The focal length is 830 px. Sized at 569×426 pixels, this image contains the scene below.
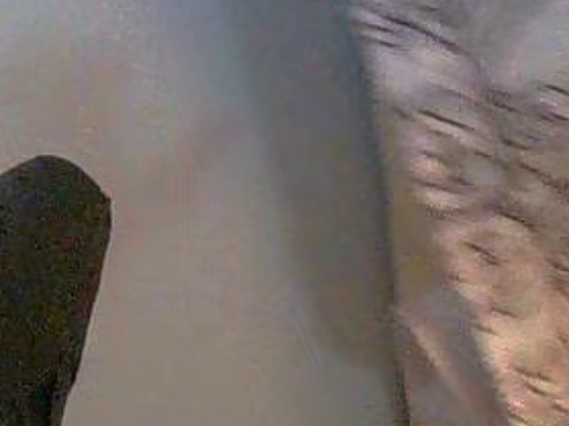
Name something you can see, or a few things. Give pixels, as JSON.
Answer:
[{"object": "patterned pillow", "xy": [559, 58]}]

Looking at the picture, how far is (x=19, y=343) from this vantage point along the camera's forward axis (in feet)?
0.25

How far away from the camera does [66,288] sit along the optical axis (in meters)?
0.09

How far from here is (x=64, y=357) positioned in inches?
3.34

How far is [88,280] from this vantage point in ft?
0.31

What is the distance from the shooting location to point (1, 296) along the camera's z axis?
0.07 m

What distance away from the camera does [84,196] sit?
9.9 cm

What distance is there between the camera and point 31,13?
310 mm

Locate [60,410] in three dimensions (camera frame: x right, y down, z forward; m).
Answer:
(-0.023, 0.020, 0.085)

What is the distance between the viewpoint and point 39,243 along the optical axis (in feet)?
0.28
